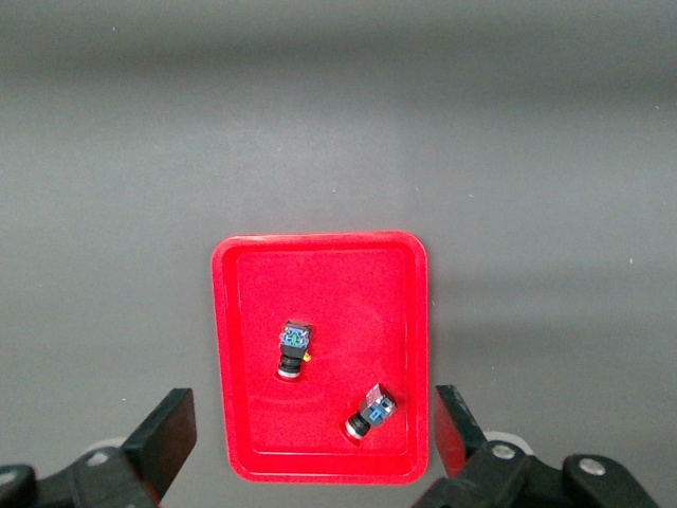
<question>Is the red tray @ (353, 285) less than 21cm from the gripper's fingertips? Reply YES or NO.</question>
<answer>NO</answer>
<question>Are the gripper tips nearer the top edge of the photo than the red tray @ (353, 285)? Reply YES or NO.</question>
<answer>NO</answer>
